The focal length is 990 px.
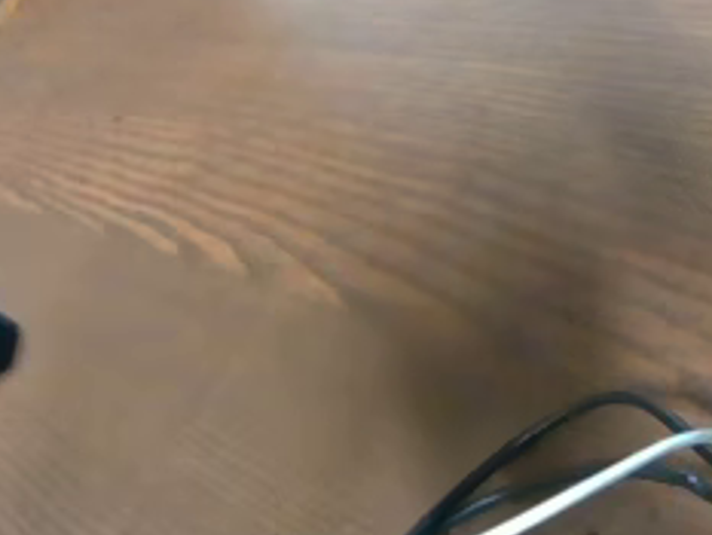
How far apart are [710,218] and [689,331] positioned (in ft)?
0.160

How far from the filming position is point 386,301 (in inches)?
16.51

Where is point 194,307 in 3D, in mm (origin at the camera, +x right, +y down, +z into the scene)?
(-74, 20, 501)

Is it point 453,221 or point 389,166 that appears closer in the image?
point 453,221

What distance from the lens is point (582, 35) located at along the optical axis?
45.2cm

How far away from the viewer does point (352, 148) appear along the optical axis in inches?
19.83

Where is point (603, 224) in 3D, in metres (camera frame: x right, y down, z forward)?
(0.095, -0.017, 0.373)

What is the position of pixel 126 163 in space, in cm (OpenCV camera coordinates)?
(-13.0, -5.9, 63.3)

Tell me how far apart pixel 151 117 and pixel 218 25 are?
7.7cm

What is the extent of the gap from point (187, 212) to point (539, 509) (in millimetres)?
303

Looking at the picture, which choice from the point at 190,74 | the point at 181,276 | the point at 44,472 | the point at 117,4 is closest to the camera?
the point at 44,472

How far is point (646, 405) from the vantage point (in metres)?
0.310

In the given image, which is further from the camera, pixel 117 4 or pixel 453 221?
pixel 117 4

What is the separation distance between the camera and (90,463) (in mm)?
473

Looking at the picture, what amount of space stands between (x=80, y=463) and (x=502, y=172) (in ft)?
0.763

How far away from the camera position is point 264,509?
389 millimetres

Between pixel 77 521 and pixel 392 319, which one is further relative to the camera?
pixel 77 521

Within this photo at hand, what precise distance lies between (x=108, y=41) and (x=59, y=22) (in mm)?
97

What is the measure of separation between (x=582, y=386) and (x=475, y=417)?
0.139 ft

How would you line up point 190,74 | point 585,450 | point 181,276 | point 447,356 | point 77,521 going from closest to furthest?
1. point 585,450
2. point 447,356
3. point 77,521
4. point 181,276
5. point 190,74

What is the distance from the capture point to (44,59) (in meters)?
0.817

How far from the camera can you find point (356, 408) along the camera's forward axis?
0.392 meters

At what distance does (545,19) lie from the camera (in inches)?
18.77
